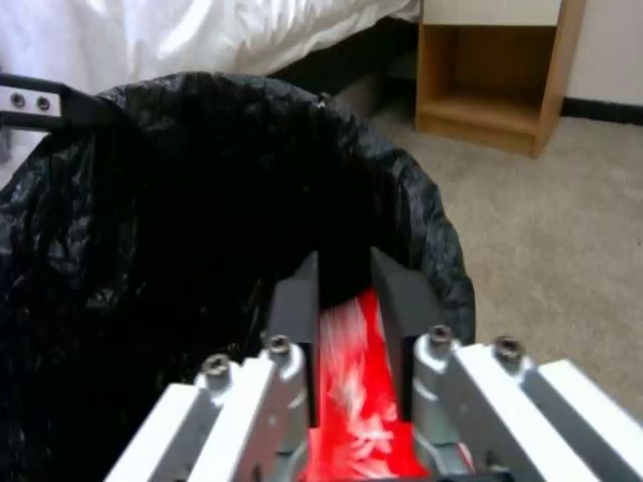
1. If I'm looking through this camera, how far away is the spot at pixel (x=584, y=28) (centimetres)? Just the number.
104.2
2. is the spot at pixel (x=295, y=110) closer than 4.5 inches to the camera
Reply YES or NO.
NO
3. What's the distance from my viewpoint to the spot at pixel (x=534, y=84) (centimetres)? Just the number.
117.4
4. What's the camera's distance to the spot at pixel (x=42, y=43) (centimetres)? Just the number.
40.4
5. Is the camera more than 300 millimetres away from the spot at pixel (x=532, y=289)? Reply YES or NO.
YES
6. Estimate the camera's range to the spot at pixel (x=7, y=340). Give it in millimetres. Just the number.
178
